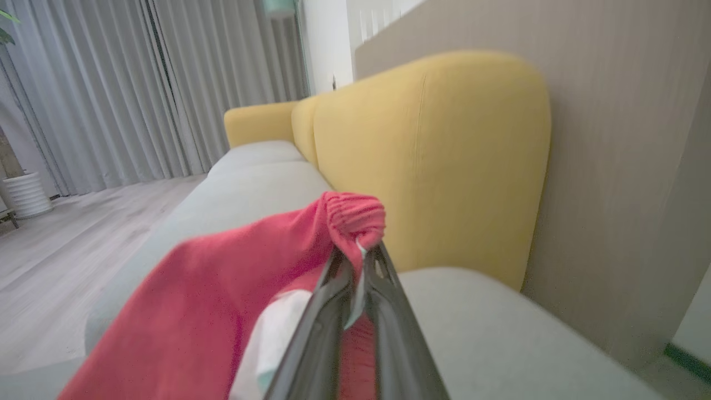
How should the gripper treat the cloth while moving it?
Grip firmly and lift slowly without snagging.
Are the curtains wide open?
No, the curtains are drawn across.
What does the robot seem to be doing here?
Picking up clothing from a sofa.
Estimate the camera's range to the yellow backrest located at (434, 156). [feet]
1.5
